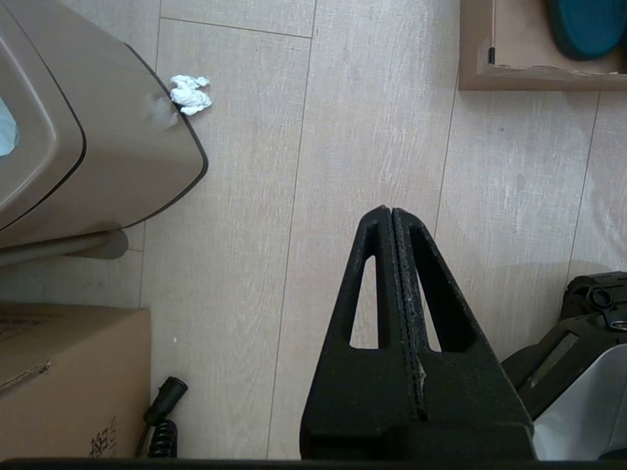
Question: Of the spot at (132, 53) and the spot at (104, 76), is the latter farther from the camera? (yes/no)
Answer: No.

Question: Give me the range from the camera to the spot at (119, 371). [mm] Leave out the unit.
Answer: 564

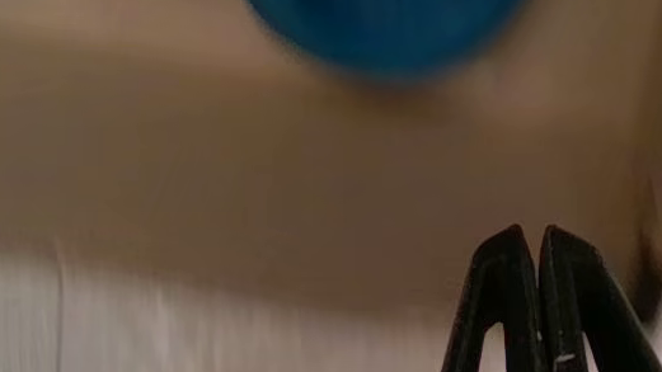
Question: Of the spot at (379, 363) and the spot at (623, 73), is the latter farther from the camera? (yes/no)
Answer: No.

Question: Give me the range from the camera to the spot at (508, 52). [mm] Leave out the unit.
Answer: 257

